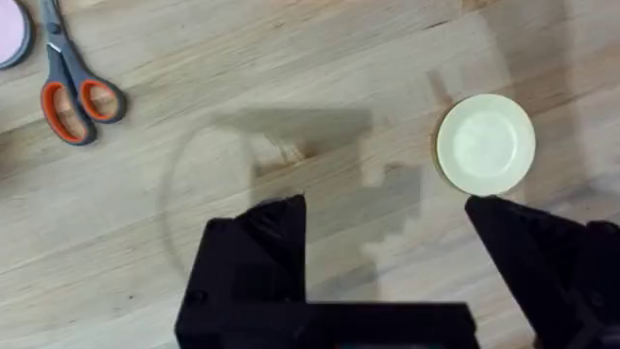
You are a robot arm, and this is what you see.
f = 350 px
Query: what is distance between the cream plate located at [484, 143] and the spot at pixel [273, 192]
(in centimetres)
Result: 24.7 cm
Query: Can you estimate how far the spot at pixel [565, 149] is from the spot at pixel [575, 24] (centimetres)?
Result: 14.3 cm
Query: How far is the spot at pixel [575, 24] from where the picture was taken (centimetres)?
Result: 41.4 cm
